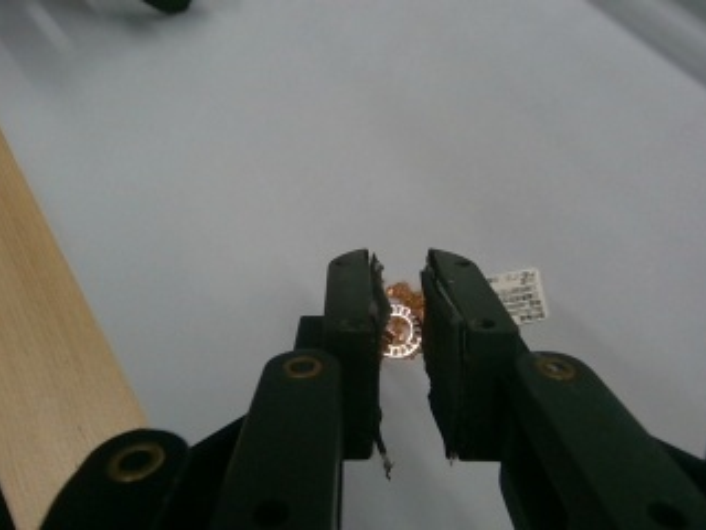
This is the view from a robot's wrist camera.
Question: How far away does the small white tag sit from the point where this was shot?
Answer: 13.8 cm

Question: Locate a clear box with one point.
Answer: not in the image

